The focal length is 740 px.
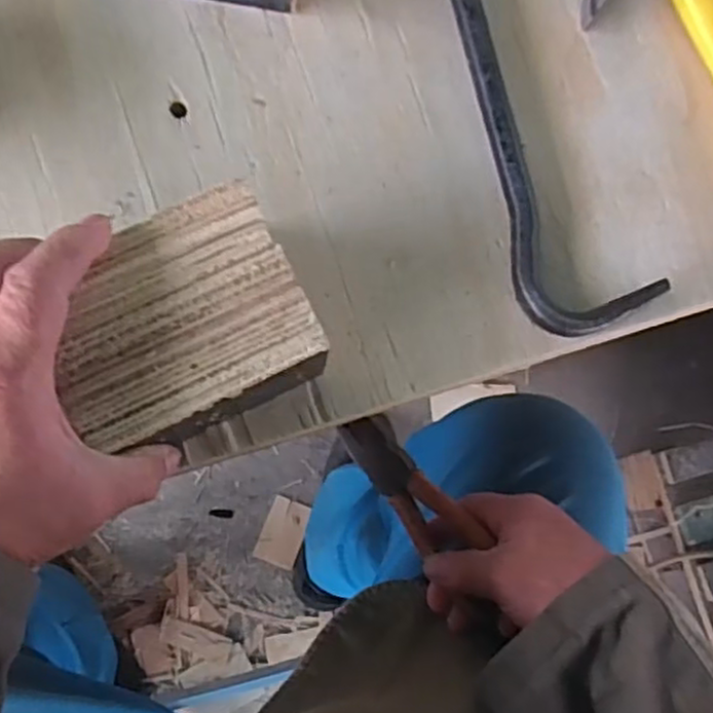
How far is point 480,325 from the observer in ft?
1.385

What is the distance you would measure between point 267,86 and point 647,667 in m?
0.375

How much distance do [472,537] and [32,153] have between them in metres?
0.333

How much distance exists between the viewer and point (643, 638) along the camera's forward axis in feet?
1.223

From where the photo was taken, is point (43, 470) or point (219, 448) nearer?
point (43, 470)

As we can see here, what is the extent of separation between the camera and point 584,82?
1.531ft

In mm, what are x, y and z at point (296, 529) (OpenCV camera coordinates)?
(-84, 247, 999)

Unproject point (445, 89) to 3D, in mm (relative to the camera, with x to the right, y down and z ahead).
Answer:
(50, -144, 455)

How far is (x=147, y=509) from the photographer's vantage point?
39.16 inches

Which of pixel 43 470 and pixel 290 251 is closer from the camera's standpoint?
pixel 43 470

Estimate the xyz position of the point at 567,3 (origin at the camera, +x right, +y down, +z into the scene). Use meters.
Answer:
(0.122, -0.198, 0.477)

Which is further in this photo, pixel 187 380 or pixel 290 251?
pixel 290 251

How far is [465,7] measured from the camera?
0.450 metres

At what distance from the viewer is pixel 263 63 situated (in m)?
0.445

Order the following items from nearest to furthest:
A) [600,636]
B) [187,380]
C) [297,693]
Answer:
[187,380] → [600,636] → [297,693]

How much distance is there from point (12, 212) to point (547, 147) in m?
0.296

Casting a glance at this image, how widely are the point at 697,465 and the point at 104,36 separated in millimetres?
839

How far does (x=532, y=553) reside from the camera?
41.5 centimetres

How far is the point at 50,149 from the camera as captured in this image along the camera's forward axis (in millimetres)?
420

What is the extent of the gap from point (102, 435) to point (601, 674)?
28.8 centimetres

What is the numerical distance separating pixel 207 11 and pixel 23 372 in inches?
9.84

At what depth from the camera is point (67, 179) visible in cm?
41.7

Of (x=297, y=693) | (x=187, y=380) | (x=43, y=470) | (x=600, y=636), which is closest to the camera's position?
(x=43, y=470)
